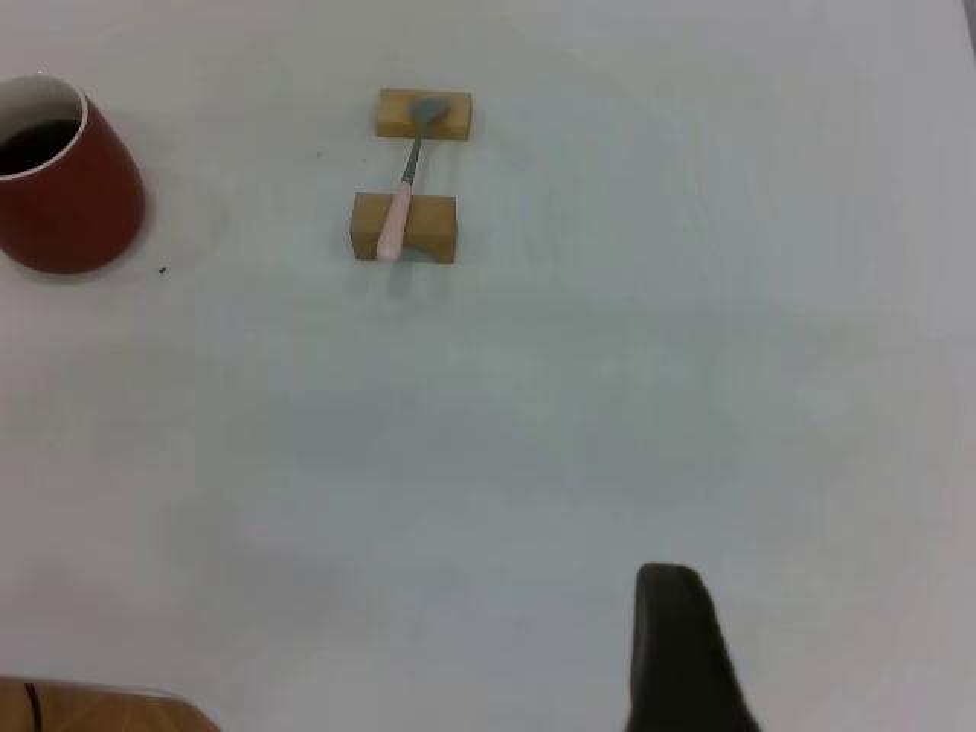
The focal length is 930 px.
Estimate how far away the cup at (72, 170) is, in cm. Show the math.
True span ~ 10.7 cm
Edge pixels: (72, 86), (72, 273)
Span in the image = 273 - 86 = 187 px
Distance = focal length * true span / span in the image = 930 * 10.7 / 187 = 53.2 cm
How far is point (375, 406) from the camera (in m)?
0.518
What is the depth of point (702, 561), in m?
0.475
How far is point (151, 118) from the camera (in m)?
0.619
